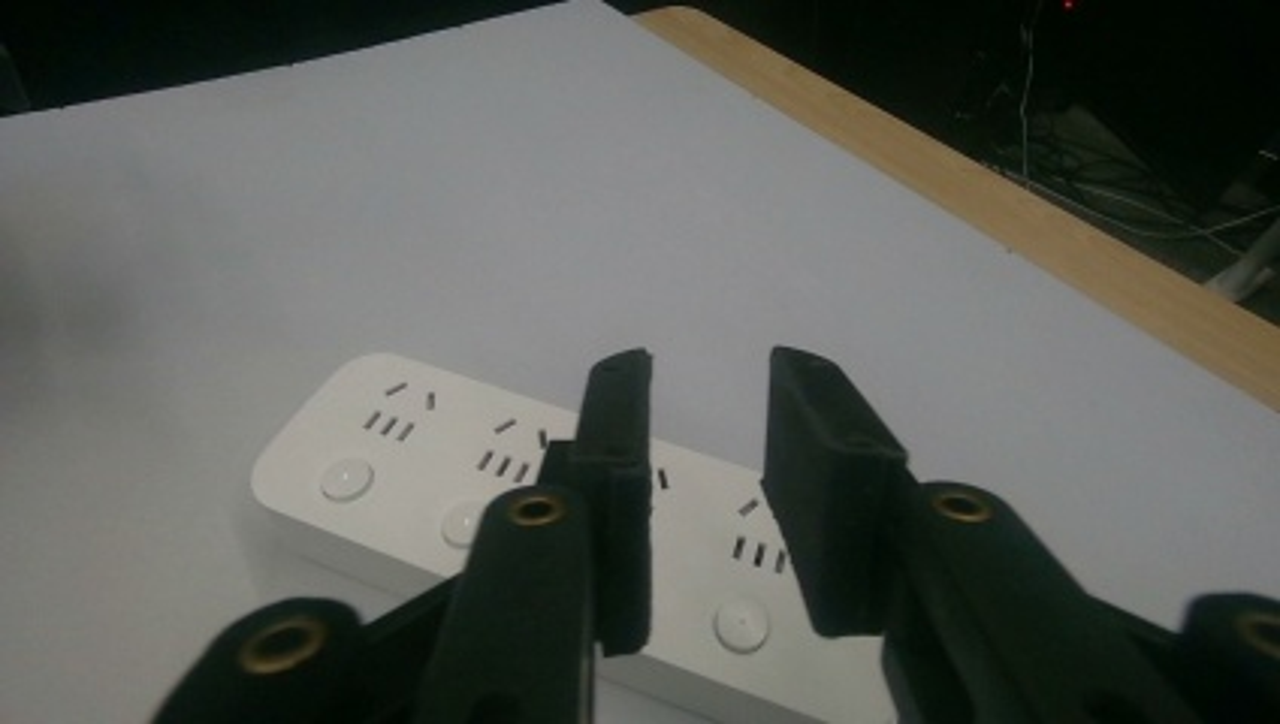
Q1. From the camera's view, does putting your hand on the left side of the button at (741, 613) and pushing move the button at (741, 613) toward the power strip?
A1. No.

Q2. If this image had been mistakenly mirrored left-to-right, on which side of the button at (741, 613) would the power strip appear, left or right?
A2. Right.

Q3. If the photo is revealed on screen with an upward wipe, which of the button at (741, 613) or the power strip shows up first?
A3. The button.

